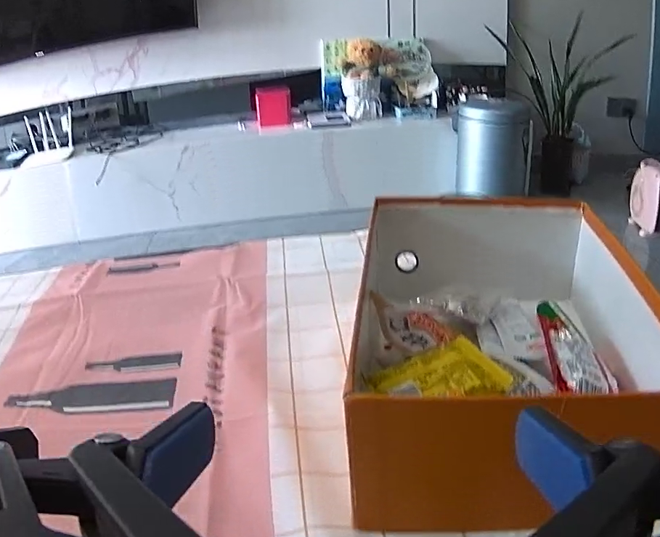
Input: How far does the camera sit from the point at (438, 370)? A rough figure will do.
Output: Roughly 36 cm.
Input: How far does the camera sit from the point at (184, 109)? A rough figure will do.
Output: Roughly 199 cm.
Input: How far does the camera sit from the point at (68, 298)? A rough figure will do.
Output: Roughly 61 cm.
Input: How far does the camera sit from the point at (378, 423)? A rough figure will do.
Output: Roughly 27 cm.
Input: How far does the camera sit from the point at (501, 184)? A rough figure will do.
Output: Roughly 174 cm.
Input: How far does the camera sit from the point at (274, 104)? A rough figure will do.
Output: Roughly 190 cm.
